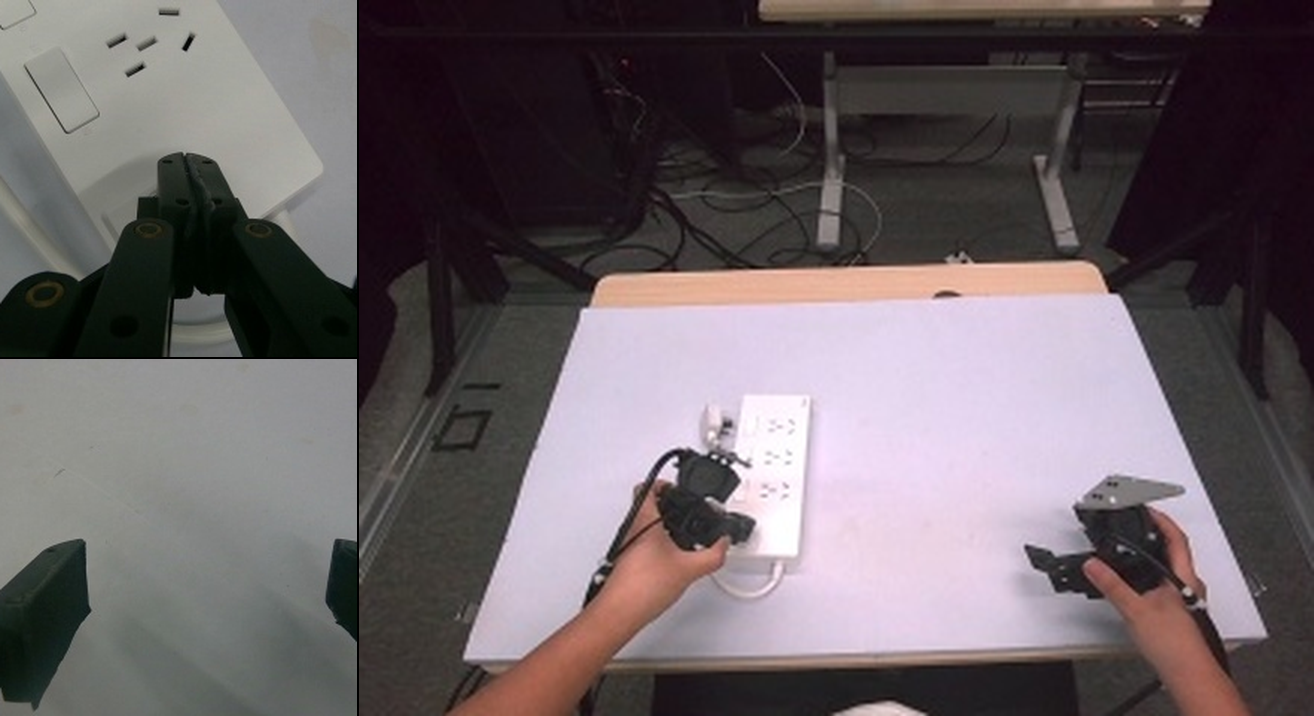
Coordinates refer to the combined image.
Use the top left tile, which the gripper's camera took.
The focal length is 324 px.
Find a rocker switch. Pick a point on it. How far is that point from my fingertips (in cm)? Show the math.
Where the fingertips would meet: at (191, 184), depth ≈ 11.2 cm
Rocker switch: at (61, 89), depth ≈ 11.3 cm
Ahead = object depth - fingertip depth = 11.3 - 11.2 = 0.1 cm
Right of the fingertips ≈ -4.5 cm
Down from the fingertips ≈ -3.3 cm
Total distance = sqrt(ahead^2 + right^2 + down^2) = sqrt(0.1^2 + (-4.5)^2 + (-3.3)^2) = 5.6 cm
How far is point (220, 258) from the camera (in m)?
0.078
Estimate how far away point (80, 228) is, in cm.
13.3
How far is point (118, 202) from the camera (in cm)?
11.1
